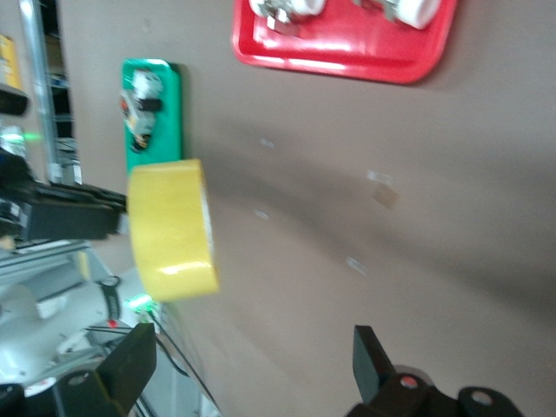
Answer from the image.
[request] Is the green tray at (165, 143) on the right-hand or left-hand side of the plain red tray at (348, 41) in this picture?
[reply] left
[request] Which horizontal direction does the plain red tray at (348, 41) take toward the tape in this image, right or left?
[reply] left
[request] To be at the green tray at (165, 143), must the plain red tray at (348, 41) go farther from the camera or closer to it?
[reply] farther
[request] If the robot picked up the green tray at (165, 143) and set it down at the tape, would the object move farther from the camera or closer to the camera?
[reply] closer
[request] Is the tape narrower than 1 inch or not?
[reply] nope
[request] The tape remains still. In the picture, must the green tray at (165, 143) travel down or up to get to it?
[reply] down
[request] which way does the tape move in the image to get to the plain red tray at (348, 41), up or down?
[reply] up
